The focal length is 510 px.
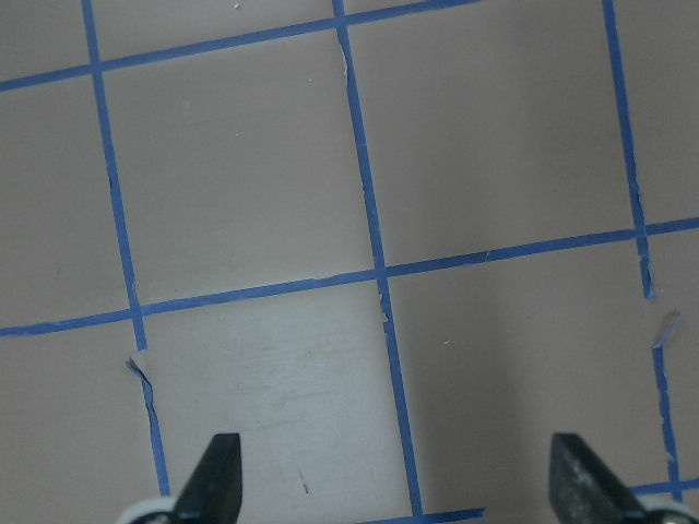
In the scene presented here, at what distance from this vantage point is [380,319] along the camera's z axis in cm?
47.8

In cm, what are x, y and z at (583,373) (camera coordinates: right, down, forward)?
(21.4, 10.5, 47.1)

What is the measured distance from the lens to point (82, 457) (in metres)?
0.497

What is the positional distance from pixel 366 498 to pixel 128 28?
1.656ft

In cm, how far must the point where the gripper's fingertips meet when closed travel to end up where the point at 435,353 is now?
32.4

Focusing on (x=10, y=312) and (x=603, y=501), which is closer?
(x=603, y=501)

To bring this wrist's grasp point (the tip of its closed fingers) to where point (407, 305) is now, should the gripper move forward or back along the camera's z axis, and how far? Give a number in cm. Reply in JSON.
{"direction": "forward", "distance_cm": 31.6}

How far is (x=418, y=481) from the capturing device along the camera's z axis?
0.481 meters

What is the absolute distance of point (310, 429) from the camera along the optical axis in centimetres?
48.5

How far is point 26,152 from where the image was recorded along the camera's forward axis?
0.491 metres

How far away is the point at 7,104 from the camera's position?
491 mm

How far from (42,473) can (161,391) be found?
149mm

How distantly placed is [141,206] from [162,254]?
5.0 cm

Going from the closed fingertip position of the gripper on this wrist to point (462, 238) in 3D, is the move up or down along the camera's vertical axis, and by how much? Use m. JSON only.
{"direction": "up", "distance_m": 0.080}

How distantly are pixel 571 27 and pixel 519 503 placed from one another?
0.447 meters

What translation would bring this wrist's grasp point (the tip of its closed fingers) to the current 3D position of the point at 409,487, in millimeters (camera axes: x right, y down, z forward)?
(40, 158, 321)

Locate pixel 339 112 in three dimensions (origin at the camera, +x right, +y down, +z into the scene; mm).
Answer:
(-14, -139, 475)

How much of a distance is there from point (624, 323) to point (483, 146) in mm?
210

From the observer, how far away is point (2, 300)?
19.54 inches

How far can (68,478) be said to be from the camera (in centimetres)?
49.8

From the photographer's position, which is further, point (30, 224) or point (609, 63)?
point (30, 224)

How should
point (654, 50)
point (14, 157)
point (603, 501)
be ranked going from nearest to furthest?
1. point (603, 501)
2. point (654, 50)
3. point (14, 157)

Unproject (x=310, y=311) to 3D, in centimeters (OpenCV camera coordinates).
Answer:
(-4.2, 4.8, 48.1)

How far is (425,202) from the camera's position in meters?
0.473

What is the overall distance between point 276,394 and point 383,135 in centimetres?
26.6

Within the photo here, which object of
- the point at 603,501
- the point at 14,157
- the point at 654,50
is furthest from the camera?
the point at 14,157

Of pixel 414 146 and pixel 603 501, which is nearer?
pixel 603 501
